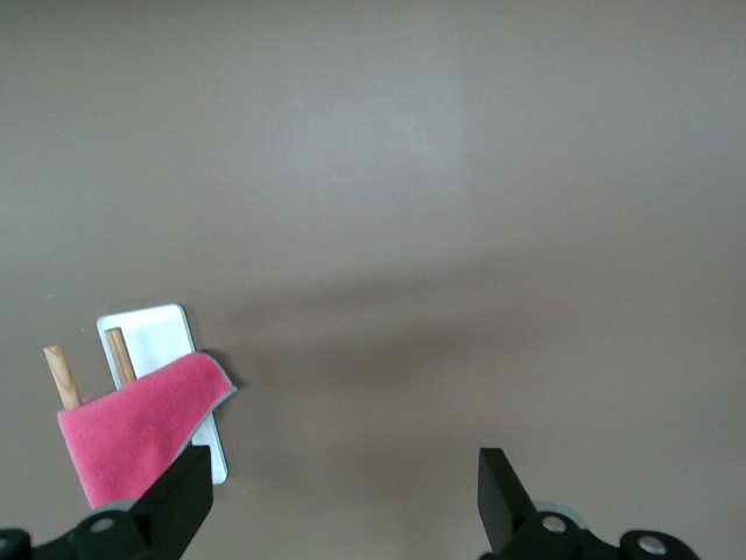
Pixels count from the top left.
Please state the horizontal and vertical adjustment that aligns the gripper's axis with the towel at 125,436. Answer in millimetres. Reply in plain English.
The sideways and vertical offset from the gripper's axis to the towel at 125,436 is 238 mm left and 111 mm down.
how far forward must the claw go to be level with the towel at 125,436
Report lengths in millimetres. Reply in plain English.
To be level with the towel at 125,436, the gripper must still advance 268 mm.
